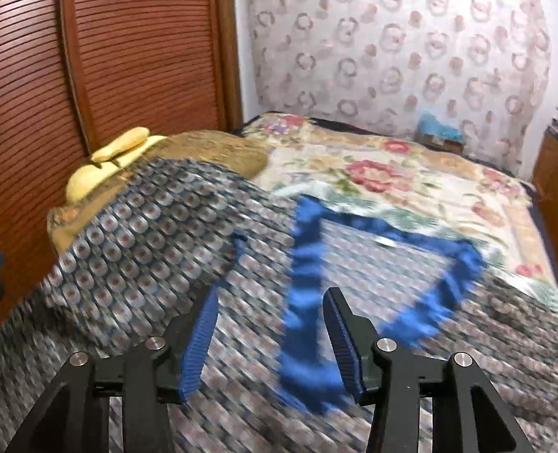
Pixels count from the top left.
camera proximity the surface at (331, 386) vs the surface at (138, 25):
The surface at (331, 386).
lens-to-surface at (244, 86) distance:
2.028m.
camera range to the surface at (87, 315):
0.193m.
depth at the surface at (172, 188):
0.280m.
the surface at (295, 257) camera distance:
0.280m.
